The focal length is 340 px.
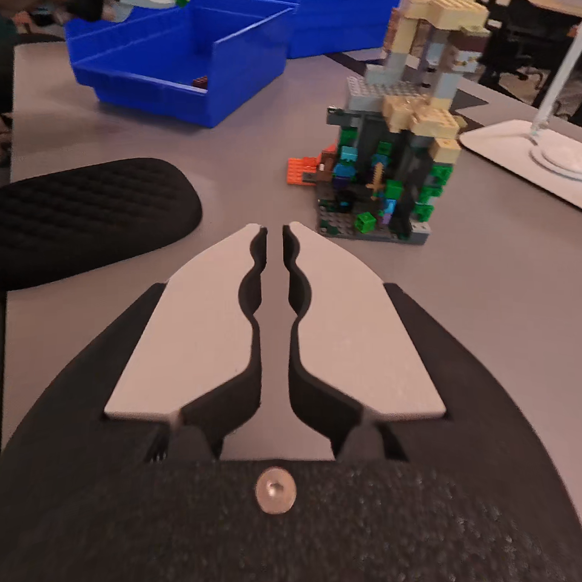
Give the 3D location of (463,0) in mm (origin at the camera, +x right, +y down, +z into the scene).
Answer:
(132, -224, 242)

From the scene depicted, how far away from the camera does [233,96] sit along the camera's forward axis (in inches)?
16.89

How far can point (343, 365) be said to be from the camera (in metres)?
0.075

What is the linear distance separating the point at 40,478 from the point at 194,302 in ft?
0.146

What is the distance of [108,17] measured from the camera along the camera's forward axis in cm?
29.6

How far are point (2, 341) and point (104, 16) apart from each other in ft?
1.015

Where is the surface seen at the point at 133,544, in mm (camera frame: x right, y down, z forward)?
(-21, 32, 48)

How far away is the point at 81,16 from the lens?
0.936 ft

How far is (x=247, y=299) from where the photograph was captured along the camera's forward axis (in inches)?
3.80

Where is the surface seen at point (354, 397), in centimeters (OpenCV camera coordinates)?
(1.2, 2.0, 7.0)

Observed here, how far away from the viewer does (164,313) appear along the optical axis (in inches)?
3.35

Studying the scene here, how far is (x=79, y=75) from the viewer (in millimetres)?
402

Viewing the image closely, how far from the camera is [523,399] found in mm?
231

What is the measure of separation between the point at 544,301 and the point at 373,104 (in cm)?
21.4

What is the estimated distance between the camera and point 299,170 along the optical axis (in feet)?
1.198

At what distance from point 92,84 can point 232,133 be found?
0.198 m
